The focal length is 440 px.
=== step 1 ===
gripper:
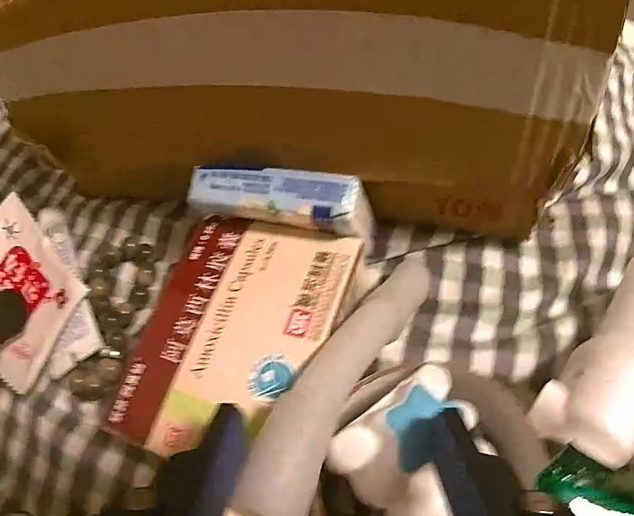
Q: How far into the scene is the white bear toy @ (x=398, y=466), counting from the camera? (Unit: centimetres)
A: 11.8 cm
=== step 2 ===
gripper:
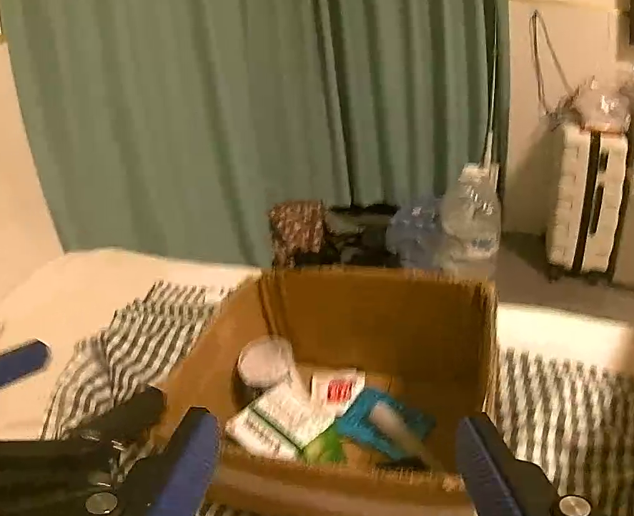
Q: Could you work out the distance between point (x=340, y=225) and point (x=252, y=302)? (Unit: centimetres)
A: 159.8 cm
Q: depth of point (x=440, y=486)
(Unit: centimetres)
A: 24.6 cm
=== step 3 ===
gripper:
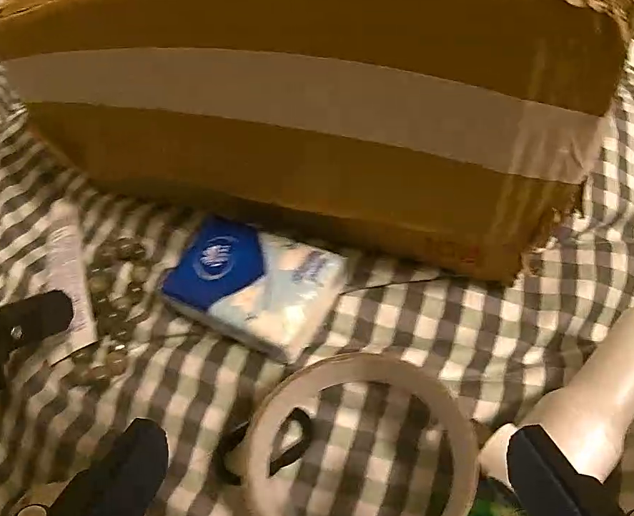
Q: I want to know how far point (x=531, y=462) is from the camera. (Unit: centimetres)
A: 8.4 cm
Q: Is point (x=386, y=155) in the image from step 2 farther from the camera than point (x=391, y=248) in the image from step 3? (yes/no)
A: yes
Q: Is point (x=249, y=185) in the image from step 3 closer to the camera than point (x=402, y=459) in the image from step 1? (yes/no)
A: no
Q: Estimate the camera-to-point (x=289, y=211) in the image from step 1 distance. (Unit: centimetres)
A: 17.1 cm
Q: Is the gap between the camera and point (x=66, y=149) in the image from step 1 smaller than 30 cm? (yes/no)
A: yes
